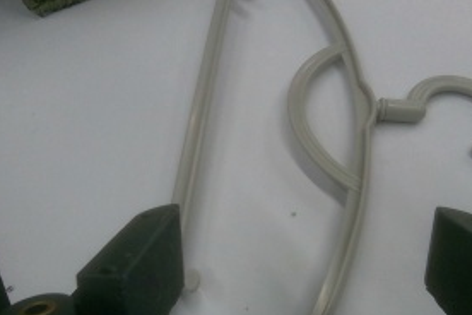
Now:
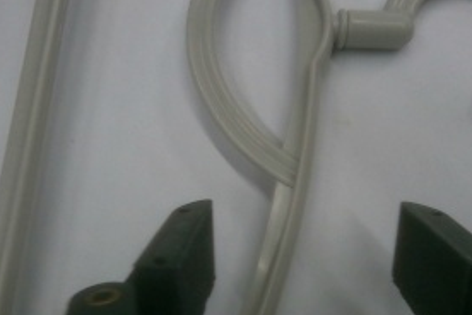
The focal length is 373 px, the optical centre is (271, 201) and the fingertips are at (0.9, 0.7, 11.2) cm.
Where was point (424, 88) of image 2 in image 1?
[434, 145]
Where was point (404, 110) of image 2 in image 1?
[422, 157]
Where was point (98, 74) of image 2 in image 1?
[226, 128]
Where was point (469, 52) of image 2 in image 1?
[461, 125]
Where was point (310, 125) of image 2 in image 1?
[367, 160]
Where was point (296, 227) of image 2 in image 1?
[361, 225]
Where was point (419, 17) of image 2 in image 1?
[428, 105]
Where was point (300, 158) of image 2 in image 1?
[363, 177]
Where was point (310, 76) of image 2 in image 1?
[365, 133]
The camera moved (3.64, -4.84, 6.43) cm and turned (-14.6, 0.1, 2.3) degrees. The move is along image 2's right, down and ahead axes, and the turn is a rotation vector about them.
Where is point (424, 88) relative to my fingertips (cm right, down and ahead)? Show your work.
In image 1: (434, 145)
Lens distortion: small
Without the rotation = (434, 145) rotated by (14.6, -0.1, -2.3) degrees = (441, 34)
Shift in y = 34 − 88 = -54 px
Pixels from centre = 34 − 201 = -167 px
Depth = (focal length × move down − pixels from centre × move ahead) ÷ shift = (373 × (-4.84) − (-167) × 6.43) ÷ (-54) = (-1805.32 − (-1073.81)) ÷ (-54) = -731.51 ÷ (-54) = 13.5 cm
Right of the camera = (x − centre x) × depth ÷ focal length = (424 − 271) × 13.5 ÷ 373 = 5.5 cm
Down from the camera = (y − centre y) × depth ÷ focal length = (88 − 201) × 13.5 ÷ 373 = -4.1 cm
Offset = (right, down, depth) − fingertips = (5.5, -4.1, 13.5) − (0.9, 0.7, 11.2) = (4.6, -4.8, 2.3) cm
Between the fingers? no
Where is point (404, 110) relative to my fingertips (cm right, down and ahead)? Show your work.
In image 1: (422, 157)
Lens distortion: small
Without the rotation = (422, 157) rotated by (14.6, -0.1, -2.3) degrees = (428, 49)
Shift in y = 49 − 110 = -61 px
Pixels from centre = 49 − 201 = -152 px
Depth = (focal length × move down − pixels from centre × move ahead) ÷ shift = (373 × (-4.84) − (-152) × 6.43) ÷ (-61) = (-1805.32 − (-977.36)) ÷ (-61) = -827.96 ÷ (-61) = 13.6 cm
Right of the camera = (x − centre x) × depth ÷ focal length = (404 − 271) × 13.6 ÷ 373 = 4.8 cm
Down from the camera = (y − centre y) × depth ÷ focal length = (110 − 201) × 13.6 ÷ 373 = -3.3 cm
Offset = (right, down, depth) − fingertips = (4.8, -3.3, 13.6) − (0.9, 0.7, 11.2) = (3.9, -4.0, 2.4) cm
Between the fingers? no
